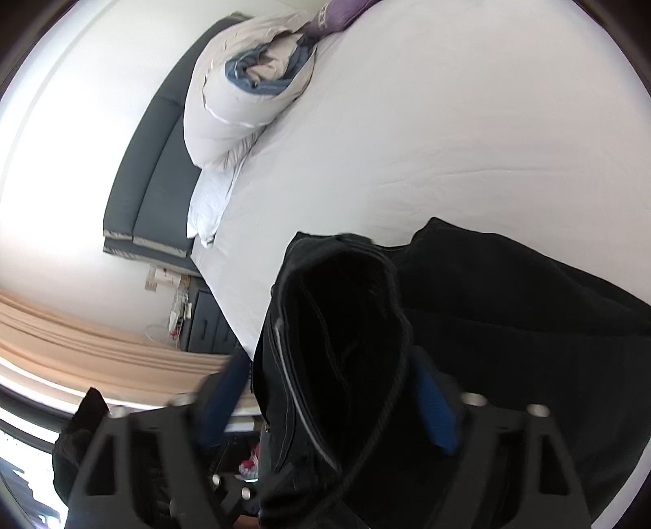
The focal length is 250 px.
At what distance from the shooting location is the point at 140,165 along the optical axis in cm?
102.1

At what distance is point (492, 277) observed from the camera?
0.135 meters

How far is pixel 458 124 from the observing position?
18.4 centimetres

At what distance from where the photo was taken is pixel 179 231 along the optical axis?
125.7 cm

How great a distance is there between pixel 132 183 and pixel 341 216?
1422 millimetres

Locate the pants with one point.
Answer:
(346, 325)

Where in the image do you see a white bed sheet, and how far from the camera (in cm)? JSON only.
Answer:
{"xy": [447, 142], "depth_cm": 19.4}

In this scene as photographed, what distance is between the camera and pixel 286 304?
86 millimetres

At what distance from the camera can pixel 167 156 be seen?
1075 mm

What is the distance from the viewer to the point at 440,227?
174 millimetres

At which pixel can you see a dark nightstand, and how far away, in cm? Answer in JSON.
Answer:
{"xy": [212, 321], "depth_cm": 133.2}

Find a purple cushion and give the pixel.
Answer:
(341, 12)

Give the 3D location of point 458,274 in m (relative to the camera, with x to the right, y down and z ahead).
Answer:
(0.093, -0.005, 0.154)

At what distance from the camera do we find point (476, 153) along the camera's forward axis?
16.8 cm

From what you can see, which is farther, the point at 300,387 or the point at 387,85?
the point at 387,85

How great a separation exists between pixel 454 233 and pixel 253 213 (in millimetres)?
526

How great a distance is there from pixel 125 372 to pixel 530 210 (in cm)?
153.8

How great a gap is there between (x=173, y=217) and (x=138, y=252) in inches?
12.65

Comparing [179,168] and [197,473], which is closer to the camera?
[197,473]

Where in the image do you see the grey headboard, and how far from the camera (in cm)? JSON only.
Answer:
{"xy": [150, 183], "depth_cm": 108.3}

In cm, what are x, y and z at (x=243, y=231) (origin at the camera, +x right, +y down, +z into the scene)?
(-20.7, -12.8, 61.2)

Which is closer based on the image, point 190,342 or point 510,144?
point 510,144
